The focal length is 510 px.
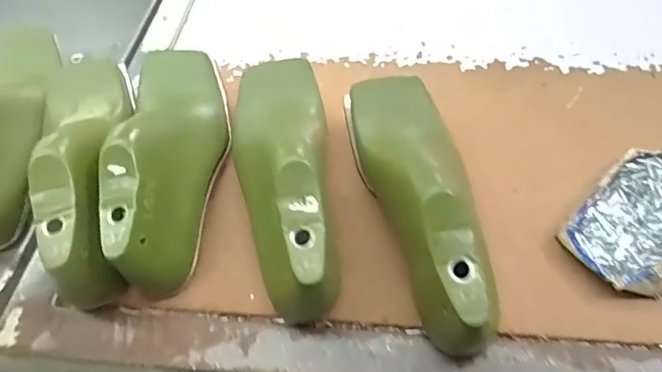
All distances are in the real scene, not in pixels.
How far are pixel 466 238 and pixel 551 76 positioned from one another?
277 mm

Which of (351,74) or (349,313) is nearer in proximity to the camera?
(349,313)

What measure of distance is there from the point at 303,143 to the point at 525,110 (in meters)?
0.25

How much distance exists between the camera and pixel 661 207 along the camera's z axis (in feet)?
1.28

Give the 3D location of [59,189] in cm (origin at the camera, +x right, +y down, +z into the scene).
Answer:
(-18.9, 0.2, 36.2)

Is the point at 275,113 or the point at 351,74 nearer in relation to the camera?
the point at 275,113

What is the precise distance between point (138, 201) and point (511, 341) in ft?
0.92

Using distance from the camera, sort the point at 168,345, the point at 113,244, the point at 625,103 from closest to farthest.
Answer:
the point at 113,244
the point at 168,345
the point at 625,103

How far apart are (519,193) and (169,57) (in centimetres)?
34.6

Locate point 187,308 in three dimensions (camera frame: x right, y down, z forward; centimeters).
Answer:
(-11.1, 9.5, 40.0)

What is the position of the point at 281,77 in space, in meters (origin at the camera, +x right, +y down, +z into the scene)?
(-0.046, -0.099, 0.469)

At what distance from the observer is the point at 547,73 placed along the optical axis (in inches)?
19.99

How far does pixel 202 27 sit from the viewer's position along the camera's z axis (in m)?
0.61

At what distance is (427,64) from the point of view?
1.757 feet

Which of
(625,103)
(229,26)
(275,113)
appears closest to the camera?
(275,113)

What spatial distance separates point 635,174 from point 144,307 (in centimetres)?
40.9

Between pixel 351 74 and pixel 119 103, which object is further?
pixel 351 74

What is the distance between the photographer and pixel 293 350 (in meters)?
0.37

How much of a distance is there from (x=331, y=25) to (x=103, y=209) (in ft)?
1.11

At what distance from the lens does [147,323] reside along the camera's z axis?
0.40 meters

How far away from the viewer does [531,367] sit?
34.3 centimetres

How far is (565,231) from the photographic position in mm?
382

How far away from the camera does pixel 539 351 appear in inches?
13.73
